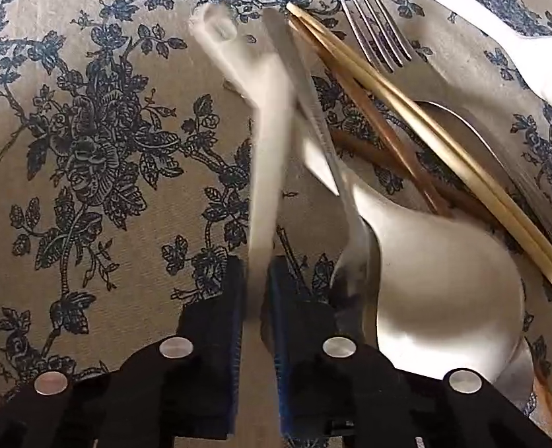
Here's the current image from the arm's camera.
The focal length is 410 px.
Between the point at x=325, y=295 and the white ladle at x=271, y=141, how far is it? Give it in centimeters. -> around 5.4 centimeters
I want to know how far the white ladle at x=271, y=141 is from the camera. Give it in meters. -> around 0.132 meters
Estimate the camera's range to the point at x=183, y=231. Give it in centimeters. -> around 13.6 centimeters
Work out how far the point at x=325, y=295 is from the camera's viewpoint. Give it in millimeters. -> around 133 millimeters
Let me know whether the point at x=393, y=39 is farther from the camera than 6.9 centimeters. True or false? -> true
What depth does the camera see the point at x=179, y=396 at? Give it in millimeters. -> around 74 millimeters
